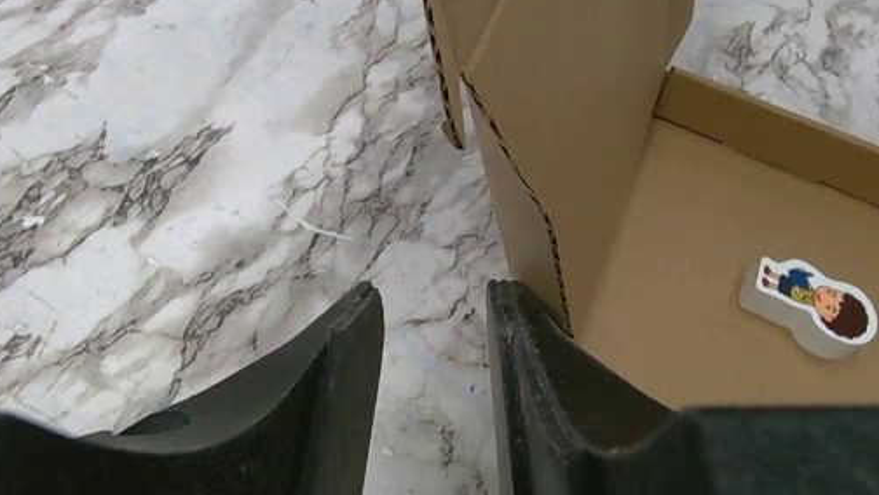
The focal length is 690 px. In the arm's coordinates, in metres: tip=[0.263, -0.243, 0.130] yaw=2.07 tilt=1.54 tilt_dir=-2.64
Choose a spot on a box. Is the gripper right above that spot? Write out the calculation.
Box: at (642, 183)
Going straight down, the gripper lands at: (419, 470)
Error right in the picture: about 0.098 m
Error up in the picture: about 0.127 m
Picture right, in the arm's axes = (cos(yaw), sin(yaw)) = (cos(2.07), sin(2.07)) = (-0.479, 0.878)
Picture up, in the arm's axes = (-sin(yaw), cos(yaw)) = (-0.878, -0.479)
Move = error right * picture right + error up * picture up = 0.098 * (-0.479, 0.878) + 0.127 * (-0.878, -0.479) = (-0.158, 0.025) m
New position = tip + move = (0.263, -0.243) + (-0.158, 0.025) = (0.105, -0.218) m
Distance to move = sqrt((-0.158)^2 + 0.025^2) = 0.160 m
Lined up (within 0.02 m)? 0.160 >= 0.02, so no
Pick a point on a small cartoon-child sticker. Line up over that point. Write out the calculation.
Small cartoon-child sticker: at (829, 314)
Going straight down, the gripper lands at: (419, 470)
Error right in the picture: about 0.159 m
Error up in the picture: about 0.055 m
Picture right, in the arm's axes = (cos(yaw), sin(yaw)) = (cos(2.07), sin(2.07)) = (-0.479, 0.878)
Picture up, in the arm's axes = (-sin(yaw), cos(yaw)) = (-0.878, -0.479)
Move = error right * picture right + error up * picture up = 0.159 * (-0.479, 0.878) + 0.055 * (-0.878, -0.479) = (-0.124, 0.113) m
New position = tip + move = (0.263, -0.243) + (-0.124, 0.113) = (0.139, -0.130) m
Distance to move = sqrt((-0.124)^2 + 0.113^2) = 0.168 m
Lined up already (within 0.02 m)? 0.168 >= 0.02, so no
